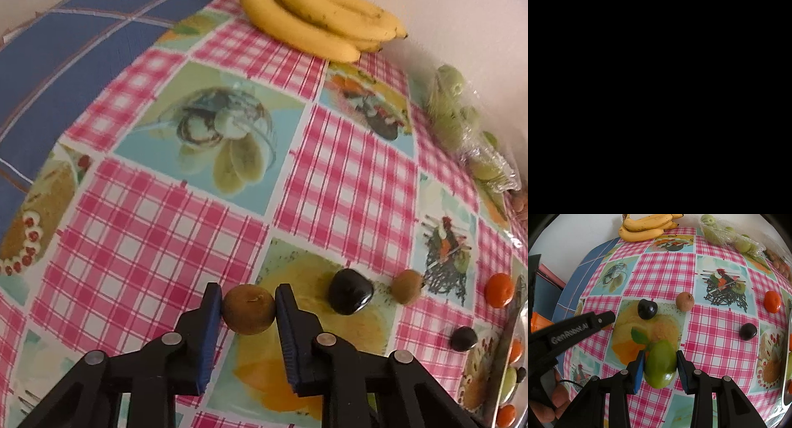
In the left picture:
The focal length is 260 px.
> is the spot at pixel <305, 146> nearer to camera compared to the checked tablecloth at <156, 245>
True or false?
False.
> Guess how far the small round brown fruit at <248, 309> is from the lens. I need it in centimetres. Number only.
10.8
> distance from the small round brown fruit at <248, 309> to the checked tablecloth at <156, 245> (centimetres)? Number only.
7.0
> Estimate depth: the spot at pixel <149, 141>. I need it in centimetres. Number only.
16.3
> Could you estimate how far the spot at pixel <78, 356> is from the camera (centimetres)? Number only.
10.4
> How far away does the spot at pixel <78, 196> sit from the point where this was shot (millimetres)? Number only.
137
